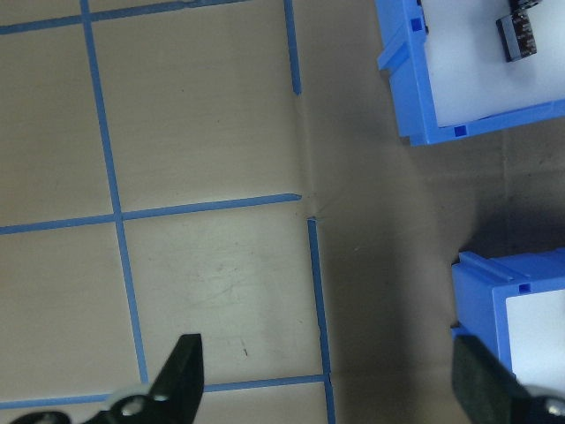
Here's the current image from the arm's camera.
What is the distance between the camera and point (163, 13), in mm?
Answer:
480 mm.
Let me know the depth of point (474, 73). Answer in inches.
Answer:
18.4 in.
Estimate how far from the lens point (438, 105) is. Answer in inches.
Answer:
18.6 in.
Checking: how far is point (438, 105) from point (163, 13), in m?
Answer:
0.339 m.
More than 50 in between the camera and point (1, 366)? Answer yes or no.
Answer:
No.
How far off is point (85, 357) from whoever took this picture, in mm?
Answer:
535 mm.
